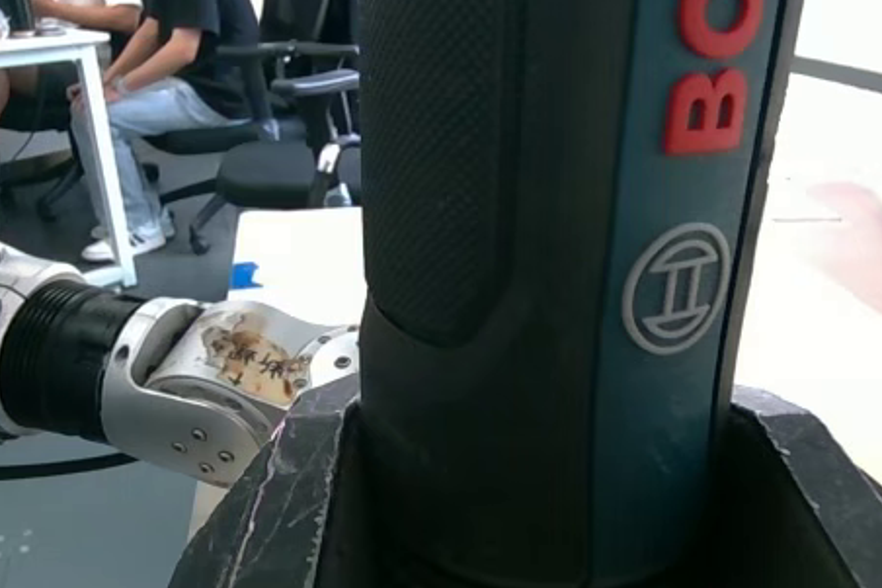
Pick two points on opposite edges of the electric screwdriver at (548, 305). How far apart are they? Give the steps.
Real size ≈ 3.3 cm
Opposite edges: (367, 305), (742, 305)
Apparent size = 742 - 367 = 375 px
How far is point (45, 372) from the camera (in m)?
0.263
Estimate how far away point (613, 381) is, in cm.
6.3
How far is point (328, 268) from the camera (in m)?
0.526
